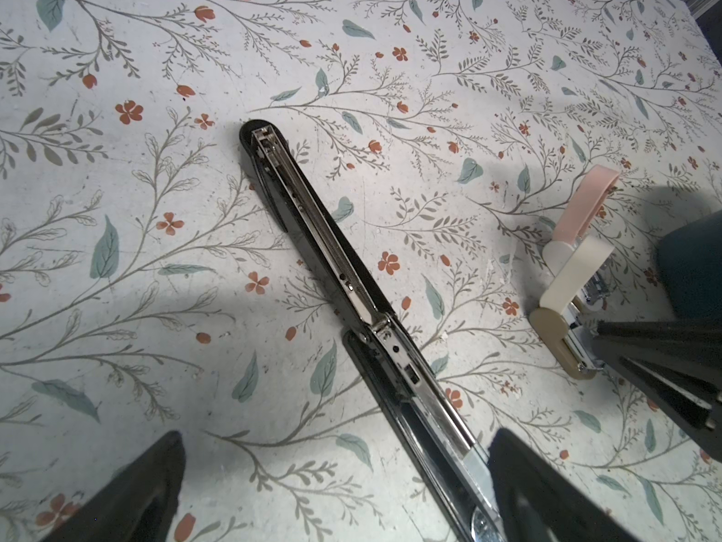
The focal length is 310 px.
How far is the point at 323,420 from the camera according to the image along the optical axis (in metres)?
0.18

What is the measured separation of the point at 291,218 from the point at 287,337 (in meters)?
0.07

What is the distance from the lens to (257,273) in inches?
7.52

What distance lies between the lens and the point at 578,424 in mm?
242

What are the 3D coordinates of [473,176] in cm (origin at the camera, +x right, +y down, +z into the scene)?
(9.8, -7.8, 28.2)

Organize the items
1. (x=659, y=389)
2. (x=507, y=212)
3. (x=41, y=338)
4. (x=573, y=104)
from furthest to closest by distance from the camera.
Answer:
(x=573, y=104), (x=507, y=212), (x=659, y=389), (x=41, y=338)

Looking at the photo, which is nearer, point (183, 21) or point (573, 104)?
point (183, 21)

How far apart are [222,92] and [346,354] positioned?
0.643ft

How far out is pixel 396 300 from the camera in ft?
0.72

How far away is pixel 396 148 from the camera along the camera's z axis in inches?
10.29

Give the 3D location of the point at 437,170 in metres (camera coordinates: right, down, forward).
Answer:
(0.064, -0.080, 0.269)

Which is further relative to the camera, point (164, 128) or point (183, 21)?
point (183, 21)

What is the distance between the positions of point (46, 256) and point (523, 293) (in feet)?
1.05

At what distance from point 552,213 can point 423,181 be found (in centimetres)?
13.4

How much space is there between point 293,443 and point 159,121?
209 mm

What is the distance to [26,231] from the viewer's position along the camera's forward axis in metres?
0.15

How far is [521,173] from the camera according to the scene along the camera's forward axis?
305mm

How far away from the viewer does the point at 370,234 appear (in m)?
0.23

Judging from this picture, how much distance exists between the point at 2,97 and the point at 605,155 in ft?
1.69

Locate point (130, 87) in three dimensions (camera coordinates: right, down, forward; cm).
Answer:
(-15.6, -11.6, 19.6)

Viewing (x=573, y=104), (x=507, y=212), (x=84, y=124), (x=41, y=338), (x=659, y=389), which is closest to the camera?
(x=41, y=338)

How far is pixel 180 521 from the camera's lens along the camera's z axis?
144 mm
